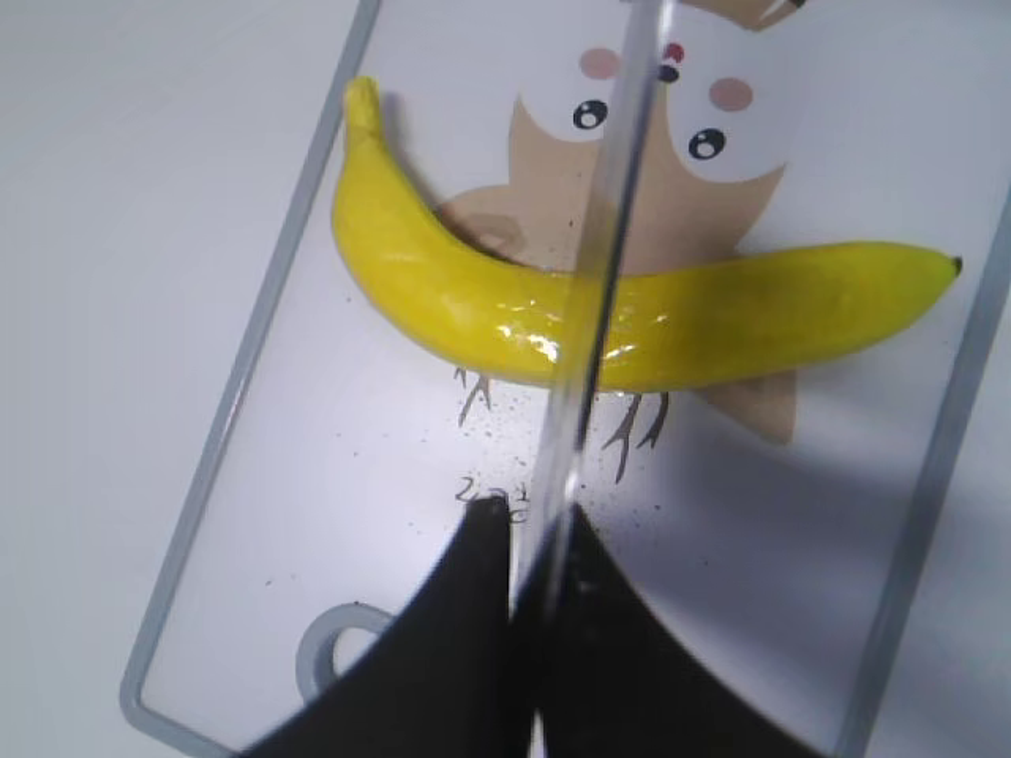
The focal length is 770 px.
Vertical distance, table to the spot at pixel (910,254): 3.0 cm
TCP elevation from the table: 12.9 cm
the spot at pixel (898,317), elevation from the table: 3.5 cm
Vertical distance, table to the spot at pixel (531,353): 4.1 cm
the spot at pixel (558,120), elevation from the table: 0.0 cm
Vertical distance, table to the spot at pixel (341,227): 3.2 cm
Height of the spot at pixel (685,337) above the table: 4.2 cm
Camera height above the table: 24.9 cm
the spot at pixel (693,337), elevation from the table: 4.2 cm
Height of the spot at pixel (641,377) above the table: 3.8 cm
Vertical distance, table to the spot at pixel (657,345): 4.2 cm
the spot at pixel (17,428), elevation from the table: 0.0 cm
